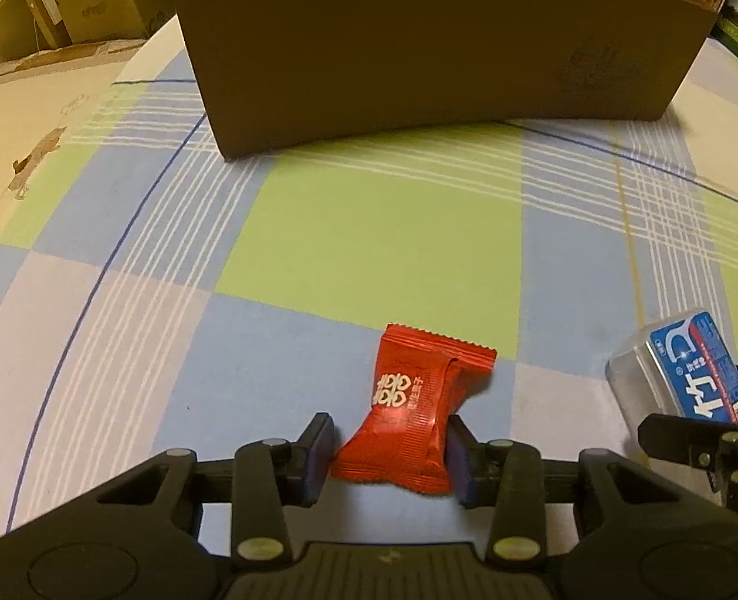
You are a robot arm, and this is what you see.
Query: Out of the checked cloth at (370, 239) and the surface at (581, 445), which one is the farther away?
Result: The checked cloth at (370, 239).
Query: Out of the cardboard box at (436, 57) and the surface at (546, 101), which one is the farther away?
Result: The surface at (546, 101).
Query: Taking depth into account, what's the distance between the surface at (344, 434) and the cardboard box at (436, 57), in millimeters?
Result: ~202 millimeters.
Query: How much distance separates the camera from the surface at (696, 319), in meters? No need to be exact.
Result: ~0.16 meters.
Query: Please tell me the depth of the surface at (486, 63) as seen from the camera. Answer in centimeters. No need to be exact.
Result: ~22 centimeters.
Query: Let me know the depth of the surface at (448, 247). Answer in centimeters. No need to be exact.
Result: ~22 centimeters.
